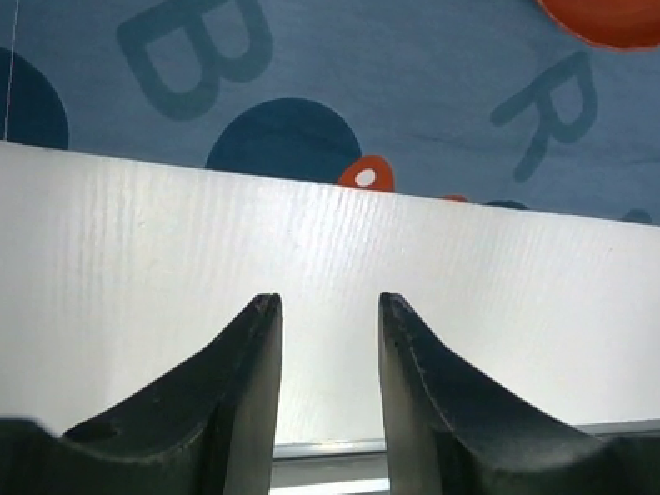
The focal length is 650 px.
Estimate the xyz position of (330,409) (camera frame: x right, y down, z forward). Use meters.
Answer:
(0.000, 0.088, 0.358)

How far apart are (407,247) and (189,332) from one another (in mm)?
114

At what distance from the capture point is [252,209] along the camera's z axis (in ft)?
0.96

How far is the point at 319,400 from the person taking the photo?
1.158 ft

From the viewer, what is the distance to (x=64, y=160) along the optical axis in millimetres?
255

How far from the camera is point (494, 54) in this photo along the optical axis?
0.968 ft

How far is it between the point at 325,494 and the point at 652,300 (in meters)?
0.23

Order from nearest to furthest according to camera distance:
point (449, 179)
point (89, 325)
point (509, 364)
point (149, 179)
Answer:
point (149, 179) → point (89, 325) → point (449, 179) → point (509, 364)

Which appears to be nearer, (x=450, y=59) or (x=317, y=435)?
(x=450, y=59)

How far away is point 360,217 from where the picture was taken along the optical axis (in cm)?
31.1

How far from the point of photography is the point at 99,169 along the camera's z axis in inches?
10.30

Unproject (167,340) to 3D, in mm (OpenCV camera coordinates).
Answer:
(-76, 44, 307)

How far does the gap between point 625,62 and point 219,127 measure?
0.20 metres

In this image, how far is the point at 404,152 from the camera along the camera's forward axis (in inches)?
11.88

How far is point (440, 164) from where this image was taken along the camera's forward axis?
311 millimetres

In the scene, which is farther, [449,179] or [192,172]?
[449,179]

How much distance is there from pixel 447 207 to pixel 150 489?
0.951 ft

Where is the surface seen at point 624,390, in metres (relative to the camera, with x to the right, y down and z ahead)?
(0.195, 0.095, 0.435)

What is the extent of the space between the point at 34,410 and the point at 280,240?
138 mm

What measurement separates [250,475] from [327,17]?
21.2cm

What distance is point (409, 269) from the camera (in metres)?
0.33

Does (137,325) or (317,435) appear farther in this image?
(317,435)

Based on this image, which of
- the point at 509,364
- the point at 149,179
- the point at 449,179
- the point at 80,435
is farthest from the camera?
the point at 509,364
